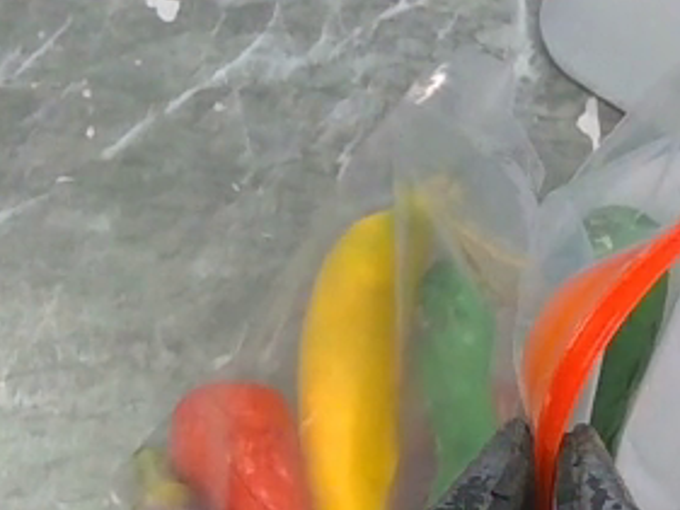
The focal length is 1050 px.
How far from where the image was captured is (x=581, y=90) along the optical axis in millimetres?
457

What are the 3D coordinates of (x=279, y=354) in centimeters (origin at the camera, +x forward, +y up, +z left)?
(38.5, -3.6, 1.9)

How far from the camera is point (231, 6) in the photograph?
43.9 centimetres

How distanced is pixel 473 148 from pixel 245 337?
0.398ft

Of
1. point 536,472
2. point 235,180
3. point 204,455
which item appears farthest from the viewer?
point 235,180

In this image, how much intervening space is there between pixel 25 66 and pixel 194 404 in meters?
0.146

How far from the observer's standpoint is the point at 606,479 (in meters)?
0.111

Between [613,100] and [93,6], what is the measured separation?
0.208m

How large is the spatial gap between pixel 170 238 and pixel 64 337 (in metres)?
0.050

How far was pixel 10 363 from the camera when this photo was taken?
1.208ft

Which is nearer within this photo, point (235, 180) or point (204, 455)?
point (204, 455)

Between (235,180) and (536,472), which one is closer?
(536,472)

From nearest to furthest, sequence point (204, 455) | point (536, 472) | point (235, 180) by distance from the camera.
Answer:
point (536, 472), point (204, 455), point (235, 180)

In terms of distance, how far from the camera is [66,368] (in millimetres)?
371

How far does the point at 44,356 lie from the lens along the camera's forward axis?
37.1cm

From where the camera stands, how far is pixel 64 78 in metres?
0.413

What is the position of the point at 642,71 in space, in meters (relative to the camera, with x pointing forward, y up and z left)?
(0.416, 0.076, -0.123)

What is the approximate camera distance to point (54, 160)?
1.310ft

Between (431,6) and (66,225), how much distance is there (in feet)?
0.583

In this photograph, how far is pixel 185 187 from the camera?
1.327ft

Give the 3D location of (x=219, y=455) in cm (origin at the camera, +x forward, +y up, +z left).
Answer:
(31.6, -5.9, 3.3)

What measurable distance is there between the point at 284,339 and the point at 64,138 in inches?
4.12
